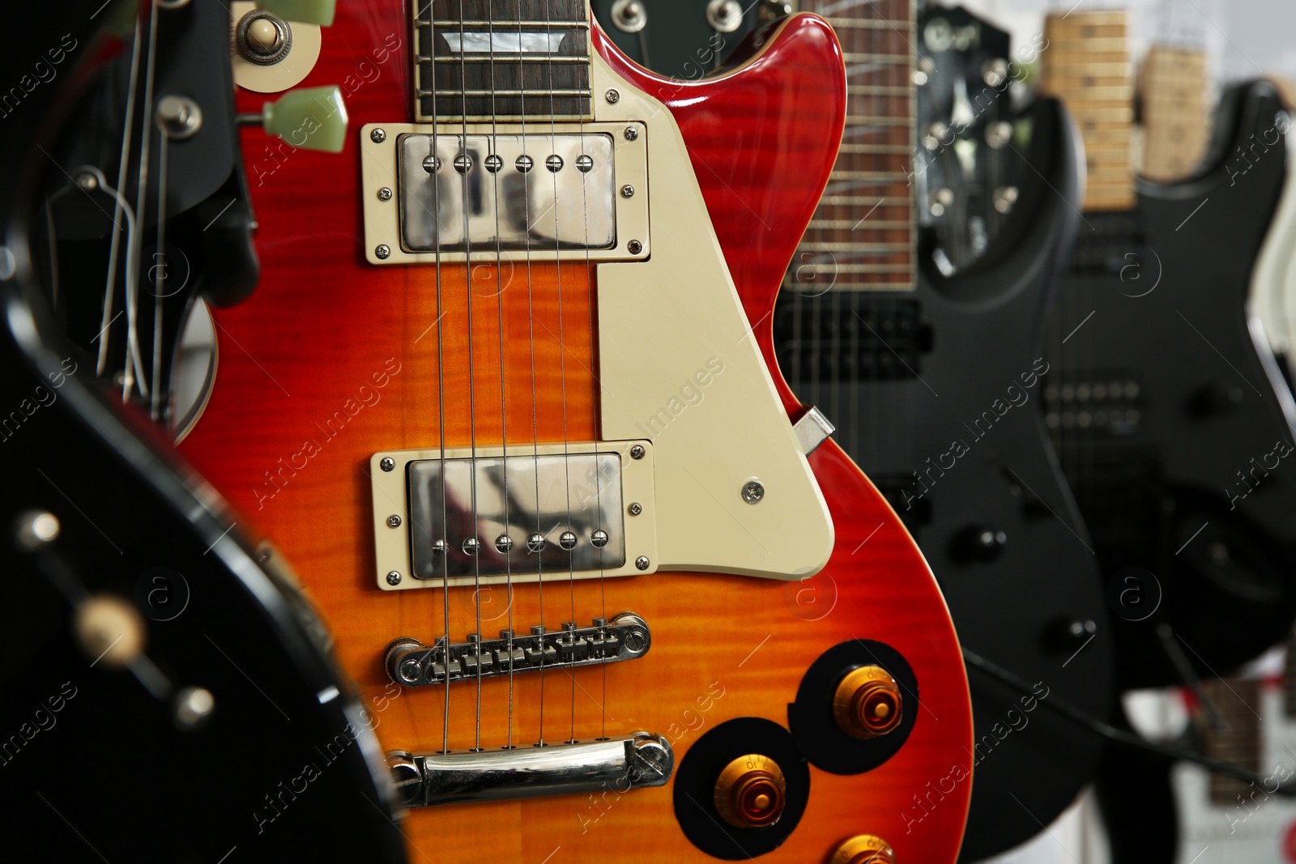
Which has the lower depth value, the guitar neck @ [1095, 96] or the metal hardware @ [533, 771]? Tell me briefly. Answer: The metal hardware sits closer.
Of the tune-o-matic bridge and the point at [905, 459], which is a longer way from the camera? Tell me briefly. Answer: It would be the point at [905, 459].
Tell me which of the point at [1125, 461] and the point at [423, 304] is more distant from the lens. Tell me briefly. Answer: It's the point at [1125, 461].
